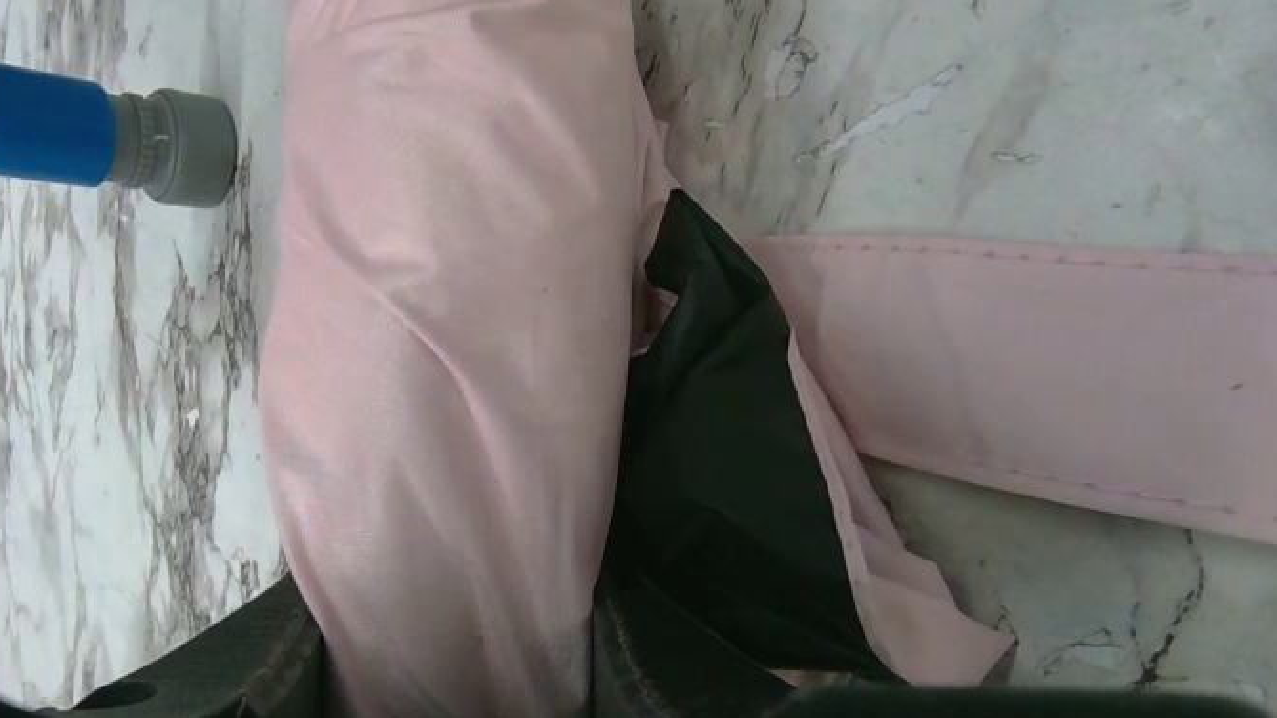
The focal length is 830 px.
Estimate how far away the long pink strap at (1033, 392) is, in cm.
10.5
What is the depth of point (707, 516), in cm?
11.3
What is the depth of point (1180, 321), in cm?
9.3
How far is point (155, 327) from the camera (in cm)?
29.1
